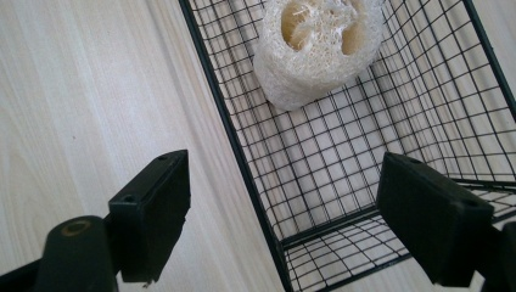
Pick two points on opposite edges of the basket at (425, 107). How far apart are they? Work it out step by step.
Physical size ≈ 15.0 cm
Edges: (234, 152), (494, 57)
Apparent size = √((494 − 234)² + (152 − 57)²) = 277 px
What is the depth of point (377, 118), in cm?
21.3
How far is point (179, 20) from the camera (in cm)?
21.7
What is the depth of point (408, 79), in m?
0.21
